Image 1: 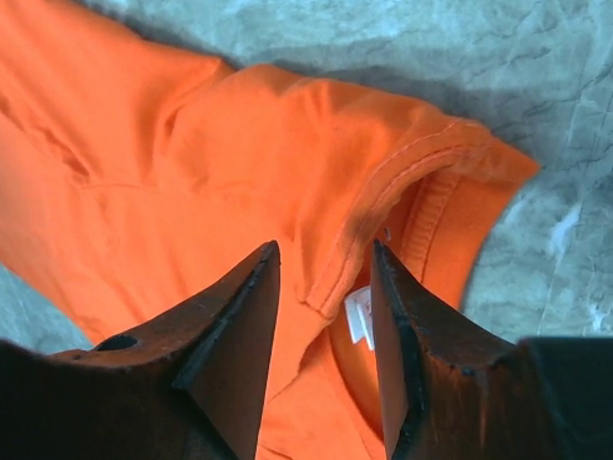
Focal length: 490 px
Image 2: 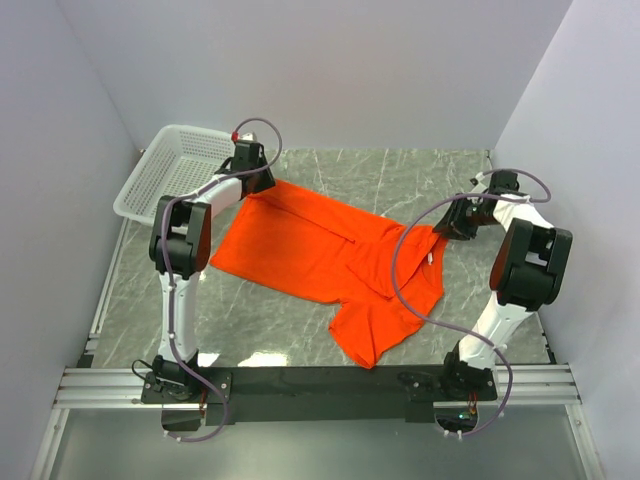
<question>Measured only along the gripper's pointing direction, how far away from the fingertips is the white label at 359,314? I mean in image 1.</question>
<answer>0.8 centimetres.</answer>
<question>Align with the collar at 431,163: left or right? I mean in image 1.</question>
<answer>Right.</answer>
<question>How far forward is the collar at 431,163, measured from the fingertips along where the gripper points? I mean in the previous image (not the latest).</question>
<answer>1.2 centimetres.</answer>
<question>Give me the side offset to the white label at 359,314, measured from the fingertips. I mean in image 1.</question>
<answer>Right: 1.3 centimetres.</answer>
